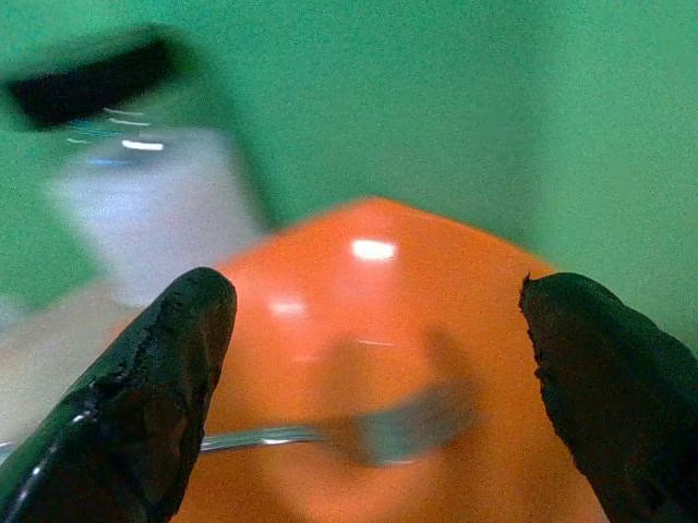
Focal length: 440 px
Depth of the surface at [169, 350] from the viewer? 6.9 cm
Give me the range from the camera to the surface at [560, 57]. 15.1 cm
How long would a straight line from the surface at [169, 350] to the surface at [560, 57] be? 15.4 cm
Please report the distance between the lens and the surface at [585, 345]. 7.7 cm
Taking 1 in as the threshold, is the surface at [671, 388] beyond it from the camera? Yes
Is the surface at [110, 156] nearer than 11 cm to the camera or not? No
